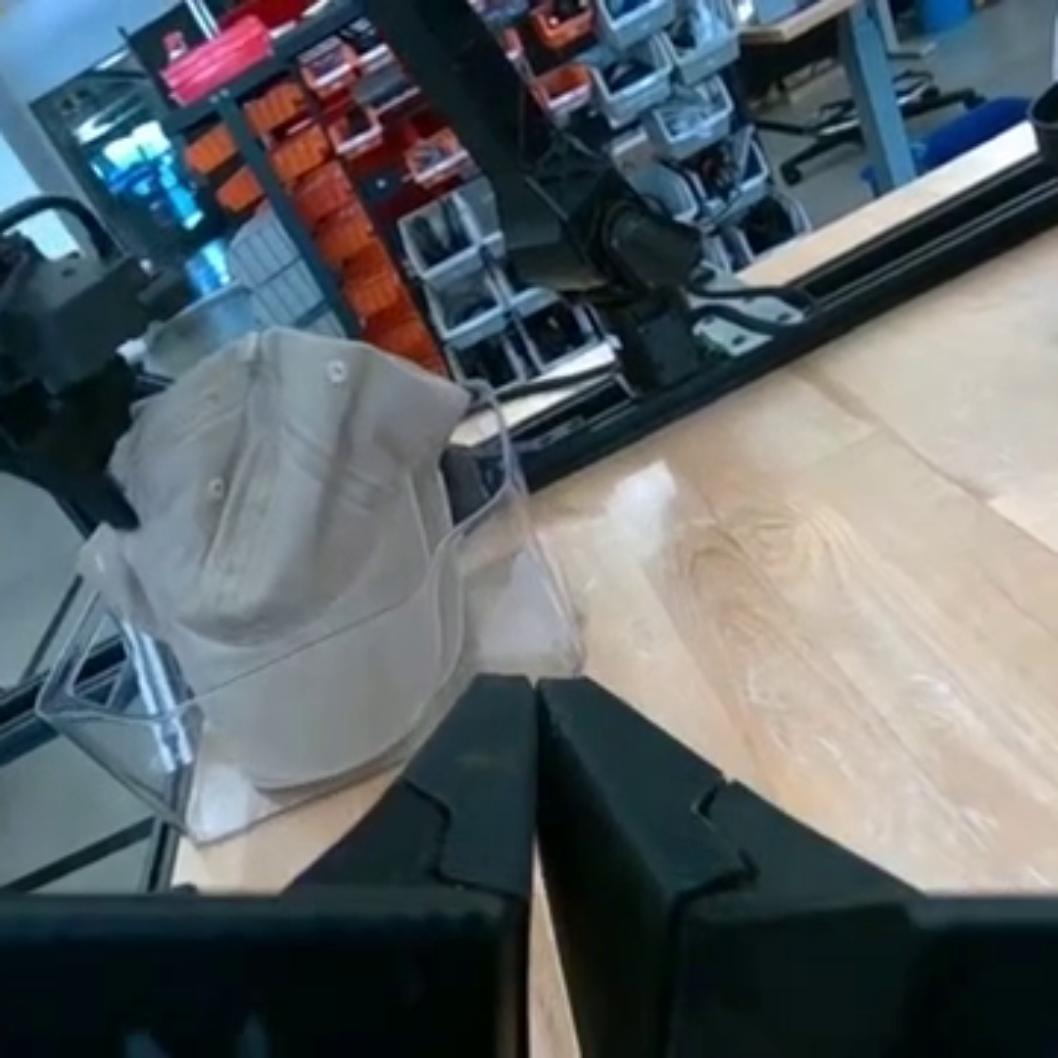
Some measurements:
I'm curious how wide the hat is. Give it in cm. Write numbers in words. seventeen centimetres
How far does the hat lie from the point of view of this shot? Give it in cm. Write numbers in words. forty centimetres
